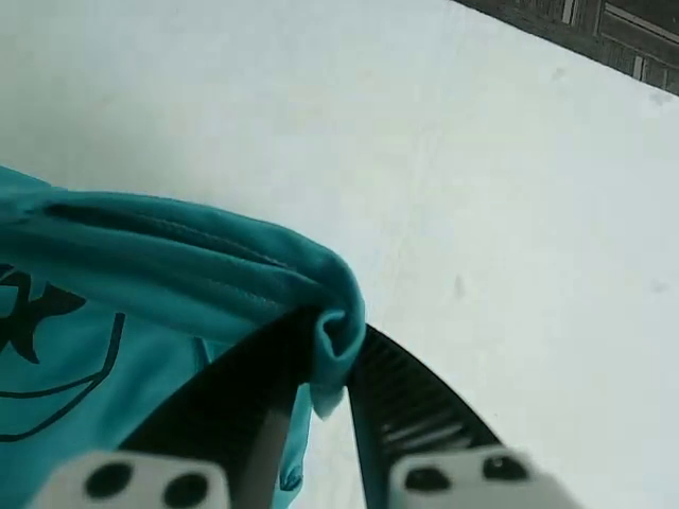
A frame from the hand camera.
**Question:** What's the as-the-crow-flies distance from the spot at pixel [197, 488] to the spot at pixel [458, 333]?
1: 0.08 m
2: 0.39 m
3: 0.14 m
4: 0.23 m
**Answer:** 4

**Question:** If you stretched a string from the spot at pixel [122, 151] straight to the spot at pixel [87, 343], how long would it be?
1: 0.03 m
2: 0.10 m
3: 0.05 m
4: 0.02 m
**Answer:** 2

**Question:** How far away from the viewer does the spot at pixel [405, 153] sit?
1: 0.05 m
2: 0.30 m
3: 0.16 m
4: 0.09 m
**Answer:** 2

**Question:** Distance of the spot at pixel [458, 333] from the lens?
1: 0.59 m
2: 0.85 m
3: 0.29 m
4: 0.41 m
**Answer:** 3

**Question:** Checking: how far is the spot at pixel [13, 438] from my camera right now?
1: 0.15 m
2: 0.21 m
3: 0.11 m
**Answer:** 2

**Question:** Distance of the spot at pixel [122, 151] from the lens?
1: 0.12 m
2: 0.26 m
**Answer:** 2

